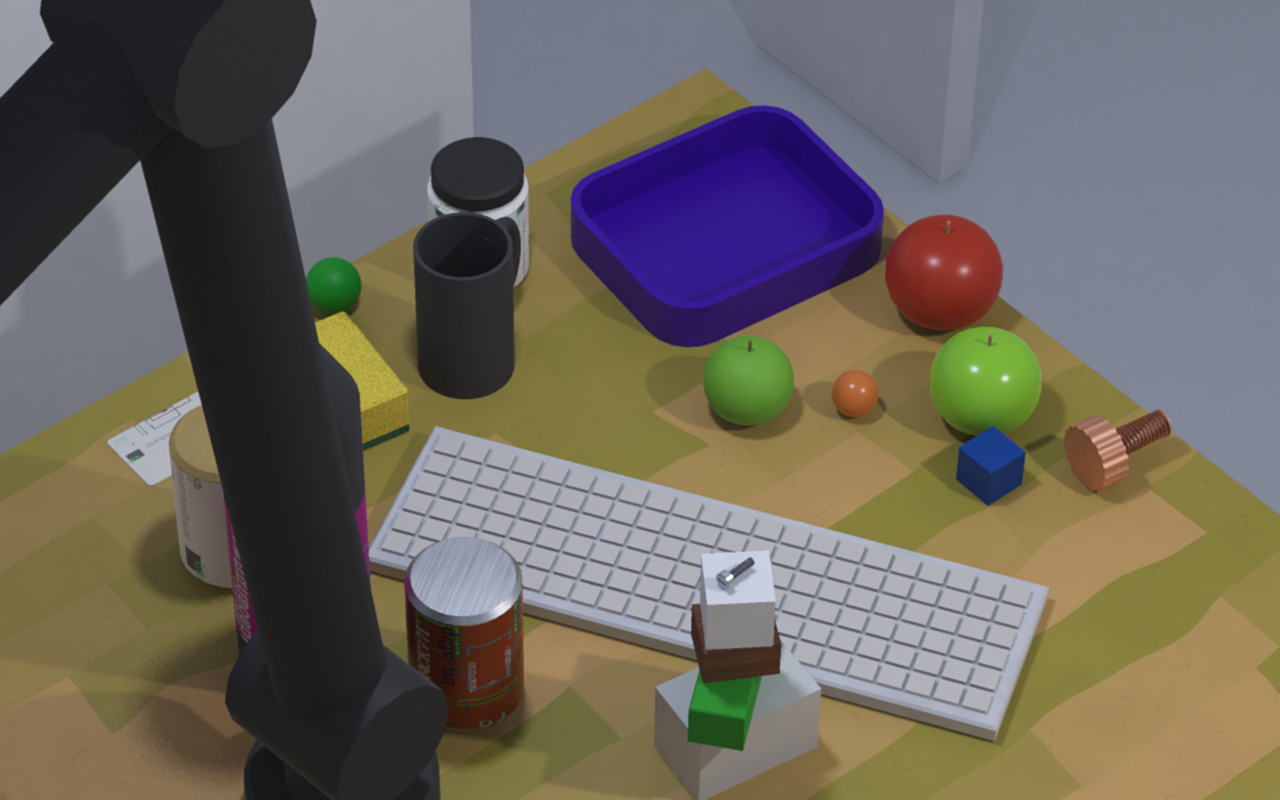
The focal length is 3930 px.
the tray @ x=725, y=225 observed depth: 9 ft
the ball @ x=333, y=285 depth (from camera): 9 ft
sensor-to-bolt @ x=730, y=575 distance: 8 ft
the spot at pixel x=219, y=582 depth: 8 ft
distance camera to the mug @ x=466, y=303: 9 ft
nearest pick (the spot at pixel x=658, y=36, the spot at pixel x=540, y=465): The spot at pixel x=540, y=465
